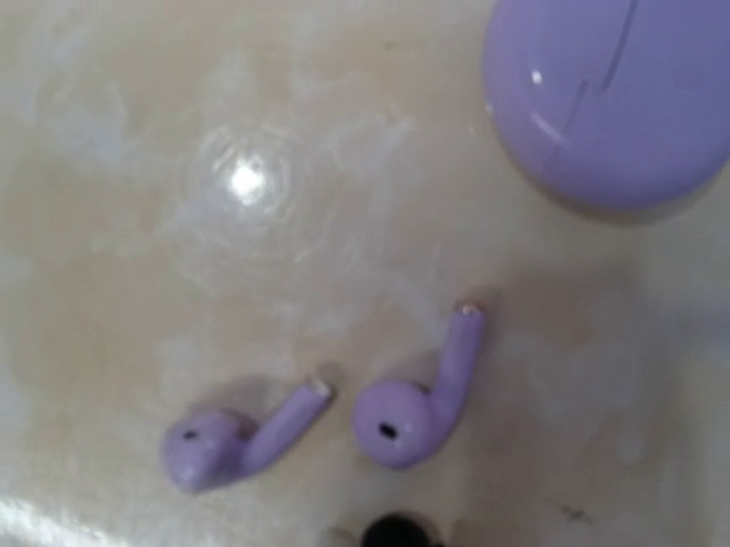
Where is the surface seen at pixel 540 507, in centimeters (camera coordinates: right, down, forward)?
(3.5, 4.6, 10.6)

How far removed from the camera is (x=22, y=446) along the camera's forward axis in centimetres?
11.3

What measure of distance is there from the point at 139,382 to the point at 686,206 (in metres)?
0.114

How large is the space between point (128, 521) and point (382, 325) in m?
0.068

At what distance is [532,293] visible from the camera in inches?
4.19

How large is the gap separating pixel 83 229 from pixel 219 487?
0.059 metres

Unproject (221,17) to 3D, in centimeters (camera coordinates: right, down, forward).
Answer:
(-2.8, -5.2, 11.1)

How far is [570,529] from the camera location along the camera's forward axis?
0.106m

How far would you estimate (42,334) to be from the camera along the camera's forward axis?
0.370ft

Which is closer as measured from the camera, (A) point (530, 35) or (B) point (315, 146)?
(A) point (530, 35)

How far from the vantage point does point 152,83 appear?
11.1 cm

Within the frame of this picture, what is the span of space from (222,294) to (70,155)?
0.045 m

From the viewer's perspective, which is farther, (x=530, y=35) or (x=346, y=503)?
(x=346, y=503)

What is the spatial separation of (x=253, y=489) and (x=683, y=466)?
0.086m

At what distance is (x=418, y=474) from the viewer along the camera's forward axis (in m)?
0.108

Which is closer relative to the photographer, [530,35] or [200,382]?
[530,35]

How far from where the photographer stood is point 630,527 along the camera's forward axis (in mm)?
105

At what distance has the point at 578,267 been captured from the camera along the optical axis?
0.106 meters

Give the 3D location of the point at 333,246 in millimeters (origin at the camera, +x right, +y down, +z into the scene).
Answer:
(-5, -5, 109)

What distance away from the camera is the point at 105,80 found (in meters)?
0.112

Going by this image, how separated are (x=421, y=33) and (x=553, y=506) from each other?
0.096 metres
